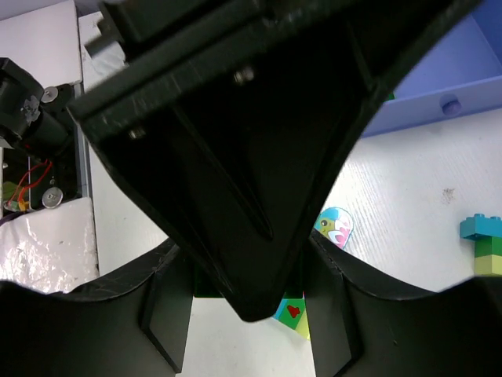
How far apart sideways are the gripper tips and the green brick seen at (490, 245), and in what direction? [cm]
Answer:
25.0 centimeters right
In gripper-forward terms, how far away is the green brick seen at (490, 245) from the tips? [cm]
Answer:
~8.2 centimeters
